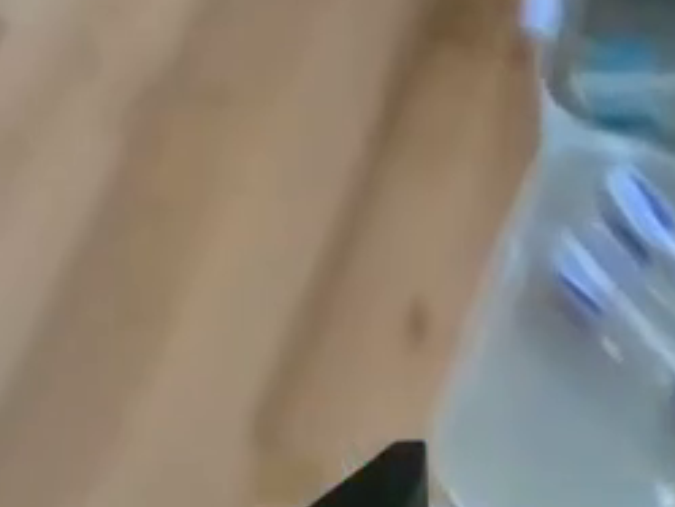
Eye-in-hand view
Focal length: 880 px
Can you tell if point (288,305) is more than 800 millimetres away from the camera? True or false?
False

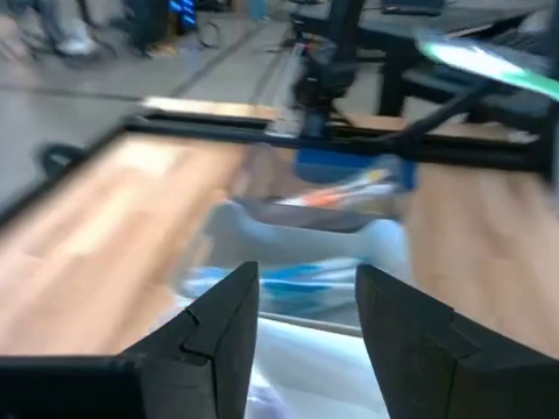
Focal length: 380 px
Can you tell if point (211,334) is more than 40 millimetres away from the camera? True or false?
True

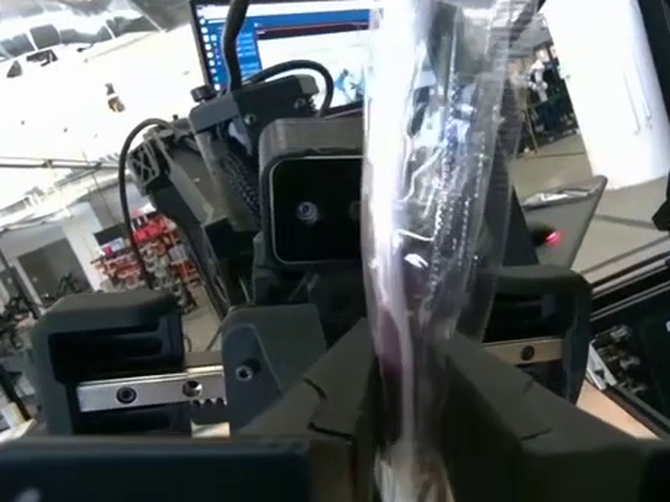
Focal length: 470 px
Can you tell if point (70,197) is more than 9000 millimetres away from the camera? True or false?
False

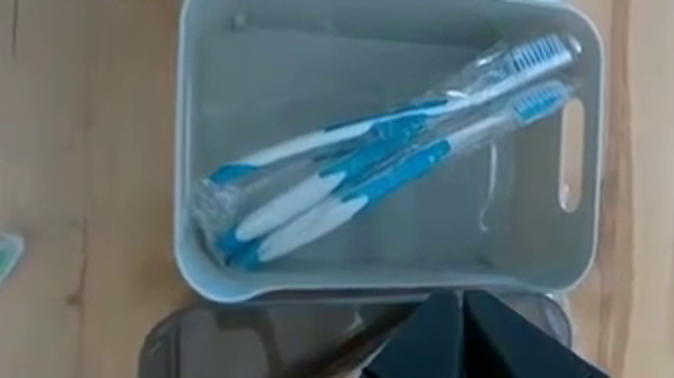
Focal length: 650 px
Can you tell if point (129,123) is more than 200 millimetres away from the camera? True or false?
True

